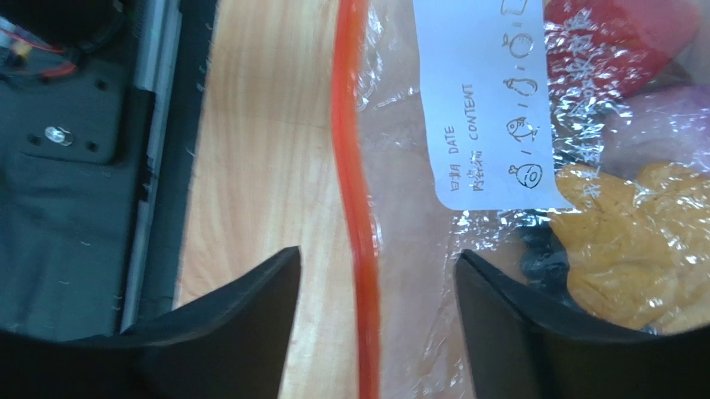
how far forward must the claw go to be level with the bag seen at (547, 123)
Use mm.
About 45 mm
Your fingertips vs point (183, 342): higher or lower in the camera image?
Higher
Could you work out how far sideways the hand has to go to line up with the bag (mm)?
69 mm to the right
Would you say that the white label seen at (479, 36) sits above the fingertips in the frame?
Yes
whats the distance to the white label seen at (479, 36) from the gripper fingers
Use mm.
About 99 mm
